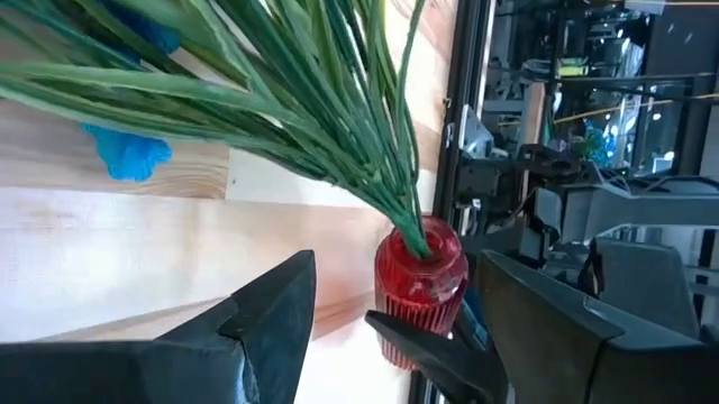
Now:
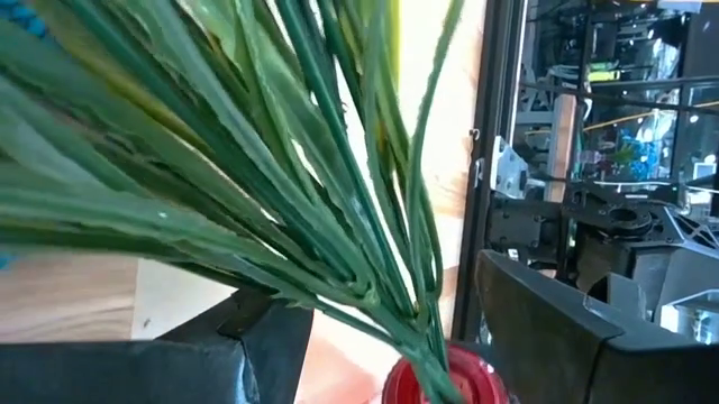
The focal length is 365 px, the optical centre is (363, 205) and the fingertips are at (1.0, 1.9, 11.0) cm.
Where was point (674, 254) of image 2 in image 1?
[595, 193]
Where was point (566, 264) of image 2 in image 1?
[518, 209]
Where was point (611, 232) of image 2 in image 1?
[551, 178]
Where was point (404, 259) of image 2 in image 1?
[394, 154]
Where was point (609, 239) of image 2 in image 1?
[549, 183]
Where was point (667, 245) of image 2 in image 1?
[590, 186]
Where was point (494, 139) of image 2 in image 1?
[463, 107]
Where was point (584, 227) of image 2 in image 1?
[533, 178]
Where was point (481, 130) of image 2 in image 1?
[452, 99]
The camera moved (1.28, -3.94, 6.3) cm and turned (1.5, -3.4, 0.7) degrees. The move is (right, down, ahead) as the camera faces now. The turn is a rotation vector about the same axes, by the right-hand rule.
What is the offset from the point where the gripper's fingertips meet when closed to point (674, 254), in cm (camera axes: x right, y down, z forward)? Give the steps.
In image 1: (595, 193)
Lens distortion: small
Corrected for the turn = (595, 193) rotated by (-1.5, 3.4, -0.7) degrees = (626, 199)
Shift in y = 199 - 254 = -55 px
Pixels from centre = 199 - 205 = -6 px
Depth = (focal length * move down - pixels from centre * move ahead) / shift = (365 * (-3.94) - (-6) * 6.3) / (-55) = (-1438.1 - (-37.8)) / (-55) = -1400.3 / (-55) = 25.5 cm
Right of the camera: about 22.1 cm
Down from the camera: about 3.4 cm
Offset = (right, down, depth) - fingertips = (22.1, 3.4, 25.5) - (1.0, 1.9, 11.0) = (21.1, 1.5, 14.5) cm
Between the fingers? no
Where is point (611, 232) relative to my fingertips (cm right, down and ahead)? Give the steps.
In image 1: (551, 178)
Lens distortion: small
Corrected for the turn = (551, 178) rotated by (-1.5, 3.4, -0.7) degrees = (579, 184)
Shift in y = 184 - 232 = -48 px
Pixels from centre = 184 - 205 = -21 px
Depth = (focal length * move down - pixels from centre * move ahead) / shift = (365 * (-3.94) - (-21) * 6.3) / (-48) = (-1438.1 - (-132.3)) / (-48) = -1305.8 / (-48) = 27.2 cm
Right of the camera: about 18.7 cm
Down from the camera: about 2.1 cm
Offset = (right, down, depth) - fingertips = (18.7, 2.1, 27.2) - (1.0, 1.9, 11.0) = (17.7, 0.2, 16.2) cm
Between the fingers? no
